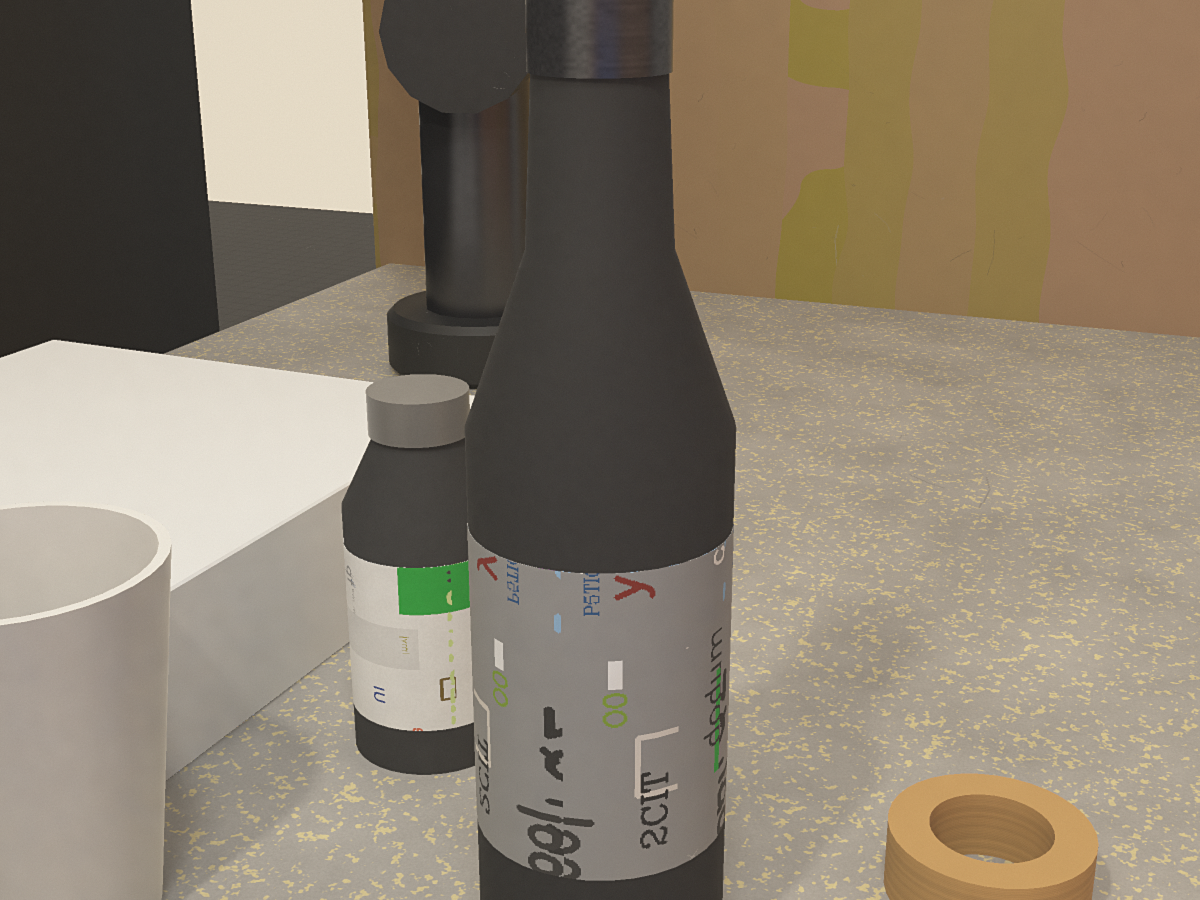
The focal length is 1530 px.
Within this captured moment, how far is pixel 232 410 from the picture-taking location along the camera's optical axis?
60.6cm

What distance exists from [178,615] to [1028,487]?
15.68 inches

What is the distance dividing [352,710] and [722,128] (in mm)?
610

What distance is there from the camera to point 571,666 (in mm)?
326

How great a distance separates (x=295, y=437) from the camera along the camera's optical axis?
1.886 ft

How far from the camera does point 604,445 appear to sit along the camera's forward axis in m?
0.311

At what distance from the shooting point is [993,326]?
37.71 inches

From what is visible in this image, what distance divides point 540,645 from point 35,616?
112 millimetres

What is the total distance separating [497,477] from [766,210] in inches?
28.43

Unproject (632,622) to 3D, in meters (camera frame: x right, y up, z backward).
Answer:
(0.007, -0.036, -0.322)

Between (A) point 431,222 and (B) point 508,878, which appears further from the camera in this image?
(A) point 431,222

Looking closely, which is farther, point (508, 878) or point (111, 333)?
point (111, 333)

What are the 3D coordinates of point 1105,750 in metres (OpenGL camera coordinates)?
(0.156, -0.093, -0.473)

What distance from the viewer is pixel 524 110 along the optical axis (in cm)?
81.8

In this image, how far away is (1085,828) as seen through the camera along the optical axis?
0.399 m

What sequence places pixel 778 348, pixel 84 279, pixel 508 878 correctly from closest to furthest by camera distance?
pixel 508 878
pixel 778 348
pixel 84 279

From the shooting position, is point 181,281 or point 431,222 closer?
point 431,222

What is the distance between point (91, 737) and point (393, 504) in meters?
0.113

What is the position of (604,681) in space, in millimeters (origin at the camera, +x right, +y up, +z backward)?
(1, -49, -326)

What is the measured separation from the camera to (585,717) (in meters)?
0.329

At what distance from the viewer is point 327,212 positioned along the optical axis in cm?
550.2

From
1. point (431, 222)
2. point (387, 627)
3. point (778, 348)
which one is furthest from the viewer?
point (778, 348)

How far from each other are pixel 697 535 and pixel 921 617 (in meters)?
0.261
